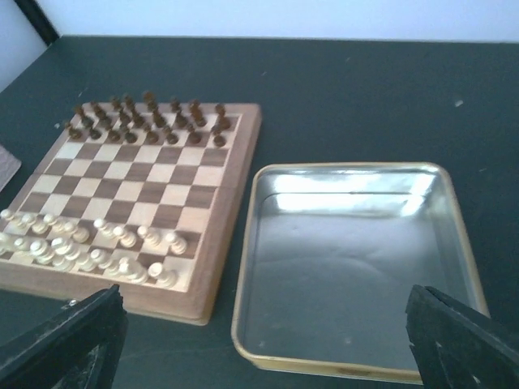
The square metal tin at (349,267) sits 23 centimeters from the gripper's fingertips.
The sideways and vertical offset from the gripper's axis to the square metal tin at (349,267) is 8 centimeters right and 13 centimeters down.
